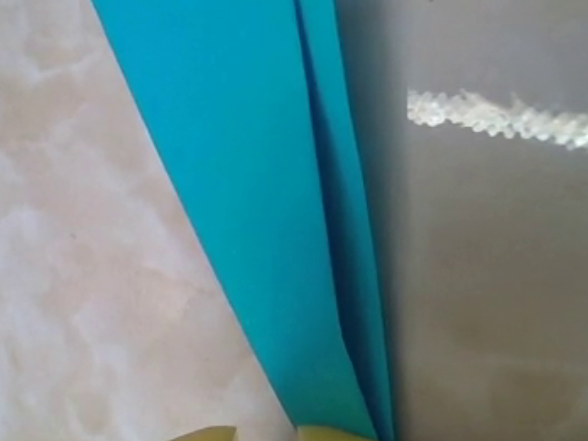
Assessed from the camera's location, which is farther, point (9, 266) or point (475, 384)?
point (9, 266)

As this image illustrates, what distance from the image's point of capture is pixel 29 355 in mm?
144

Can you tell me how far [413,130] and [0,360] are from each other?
0.393 ft

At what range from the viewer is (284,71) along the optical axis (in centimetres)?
8.0

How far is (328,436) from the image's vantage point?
8.5 cm

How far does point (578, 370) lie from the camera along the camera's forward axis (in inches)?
2.78

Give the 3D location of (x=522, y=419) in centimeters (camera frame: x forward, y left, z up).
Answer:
(7.5, -2.5, -2.2)

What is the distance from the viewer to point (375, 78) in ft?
0.27

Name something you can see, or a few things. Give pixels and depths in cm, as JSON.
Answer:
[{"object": "paper", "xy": [218, 81], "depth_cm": 8.6}]

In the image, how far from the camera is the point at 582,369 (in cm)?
7.0

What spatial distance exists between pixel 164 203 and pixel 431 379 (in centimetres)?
5.1

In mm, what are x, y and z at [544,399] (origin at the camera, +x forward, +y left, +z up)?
(73, -27, -19)

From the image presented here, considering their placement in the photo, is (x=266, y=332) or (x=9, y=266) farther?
(x=9, y=266)

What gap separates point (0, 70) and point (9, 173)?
22 millimetres

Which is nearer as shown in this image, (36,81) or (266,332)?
(266,332)

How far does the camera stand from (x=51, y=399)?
14.1 centimetres

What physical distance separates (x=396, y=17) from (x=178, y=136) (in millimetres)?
34

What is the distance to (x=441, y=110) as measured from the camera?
0.08 metres
